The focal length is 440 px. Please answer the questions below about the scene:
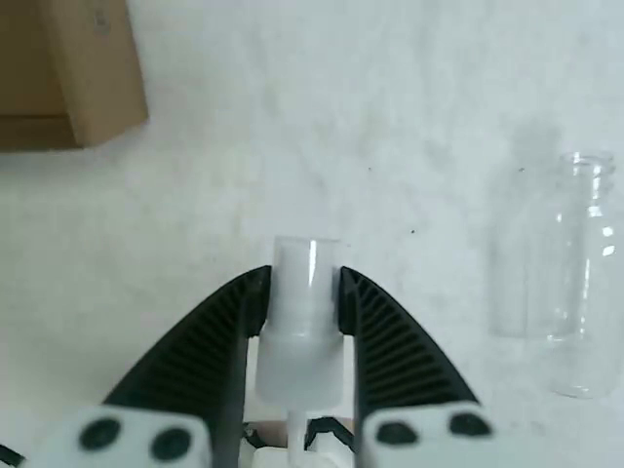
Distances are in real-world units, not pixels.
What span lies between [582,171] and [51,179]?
23.9 cm

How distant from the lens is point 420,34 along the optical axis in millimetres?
171

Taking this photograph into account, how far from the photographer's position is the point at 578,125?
183 millimetres

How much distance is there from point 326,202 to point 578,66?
11.6 cm

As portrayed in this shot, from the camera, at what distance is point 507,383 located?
0.249 m

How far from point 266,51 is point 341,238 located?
0.089 meters

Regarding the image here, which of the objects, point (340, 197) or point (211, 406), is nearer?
point (211, 406)

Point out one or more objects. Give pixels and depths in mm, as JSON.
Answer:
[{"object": "uncapped bottle", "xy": [574, 284], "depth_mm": 217}]

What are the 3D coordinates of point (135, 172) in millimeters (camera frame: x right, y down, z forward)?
(-85, -29, 202)

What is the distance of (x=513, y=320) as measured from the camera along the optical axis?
22.9cm

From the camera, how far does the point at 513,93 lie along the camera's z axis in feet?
0.586

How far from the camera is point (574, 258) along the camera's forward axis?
0.210 m

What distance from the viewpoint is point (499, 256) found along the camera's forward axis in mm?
213

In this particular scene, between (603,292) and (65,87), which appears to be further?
(603,292)

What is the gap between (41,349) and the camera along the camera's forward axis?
248 mm

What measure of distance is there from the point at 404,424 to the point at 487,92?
0.146 metres

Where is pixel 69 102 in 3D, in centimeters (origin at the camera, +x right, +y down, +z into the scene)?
(-7.7, -4.0, 13.6)

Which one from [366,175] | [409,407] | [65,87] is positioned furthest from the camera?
[366,175]
